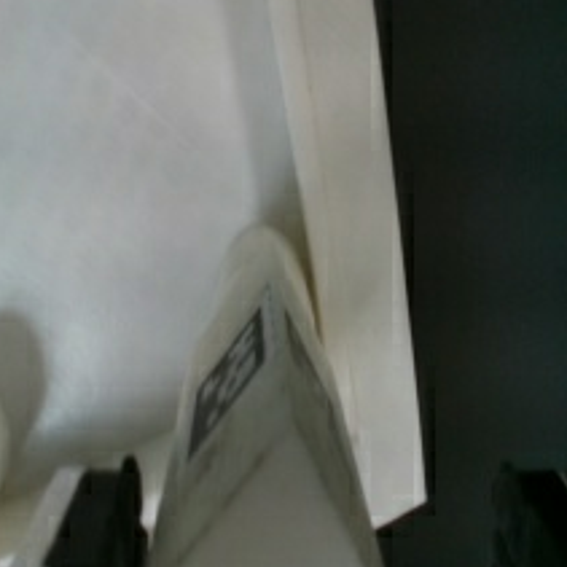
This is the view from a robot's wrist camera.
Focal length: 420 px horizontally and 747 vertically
The surface at (4, 347) appears at a camera distance of 156 mm.
The surface at (154, 259) appears at a camera distance of 154 mm.
The surface at (41, 71) appears at a camera distance of 141 mm.
The surface at (307, 108) appears at a camera distance of 121 mm.
The surface at (84, 151) appears at a camera distance of 146 mm.
The surface at (197, 114) appears at a camera distance of 146 mm.
